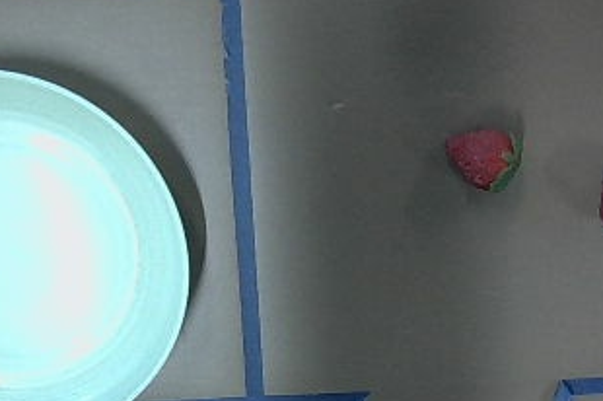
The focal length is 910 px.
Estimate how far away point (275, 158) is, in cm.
46.7
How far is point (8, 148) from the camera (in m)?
0.460
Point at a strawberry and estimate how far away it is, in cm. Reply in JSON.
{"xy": [485, 156], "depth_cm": 43.9}
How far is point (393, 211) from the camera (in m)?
0.475
